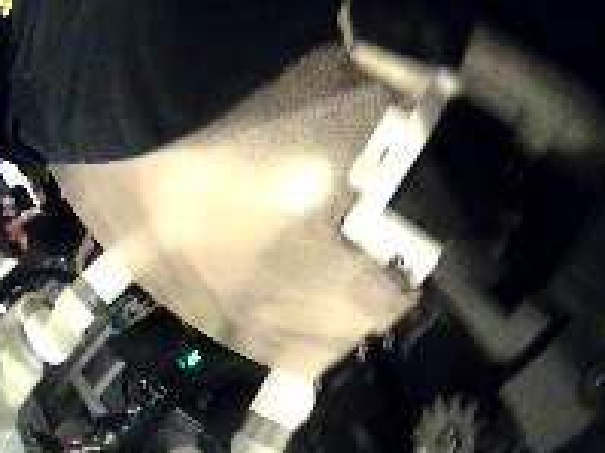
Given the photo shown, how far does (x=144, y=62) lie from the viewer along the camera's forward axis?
6.5 cm

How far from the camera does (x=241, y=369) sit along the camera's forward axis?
0.440 m

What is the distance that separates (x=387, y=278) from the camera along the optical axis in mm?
94

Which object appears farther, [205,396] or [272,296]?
[205,396]

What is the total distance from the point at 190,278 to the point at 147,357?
1.378ft

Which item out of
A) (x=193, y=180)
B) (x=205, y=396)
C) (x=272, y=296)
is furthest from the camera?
(x=205, y=396)

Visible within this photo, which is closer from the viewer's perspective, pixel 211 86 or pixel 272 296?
pixel 211 86

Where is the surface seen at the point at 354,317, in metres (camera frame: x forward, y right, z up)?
(0.122, 0.029, -0.051)

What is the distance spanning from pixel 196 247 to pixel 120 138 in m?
0.086

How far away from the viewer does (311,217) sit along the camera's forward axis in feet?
0.298

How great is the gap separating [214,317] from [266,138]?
22.3cm

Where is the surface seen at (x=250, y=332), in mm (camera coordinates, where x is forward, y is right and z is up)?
(212, -50, -105)

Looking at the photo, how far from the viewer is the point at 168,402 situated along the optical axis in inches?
13.53

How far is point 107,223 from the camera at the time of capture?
23.3 centimetres

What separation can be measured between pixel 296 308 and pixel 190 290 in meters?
0.133

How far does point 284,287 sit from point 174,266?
0.123m

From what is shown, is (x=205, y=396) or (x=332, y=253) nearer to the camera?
(x=332, y=253)

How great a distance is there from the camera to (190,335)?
1.452ft

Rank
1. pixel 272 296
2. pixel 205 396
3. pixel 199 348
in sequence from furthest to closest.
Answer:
pixel 199 348 → pixel 205 396 → pixel 272 296

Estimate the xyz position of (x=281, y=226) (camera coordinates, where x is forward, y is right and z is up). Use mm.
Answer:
(101, -9, 0)

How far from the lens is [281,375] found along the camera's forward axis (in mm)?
346

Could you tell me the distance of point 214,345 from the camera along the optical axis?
457 millimetres

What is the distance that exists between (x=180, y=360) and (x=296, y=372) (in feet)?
1.126
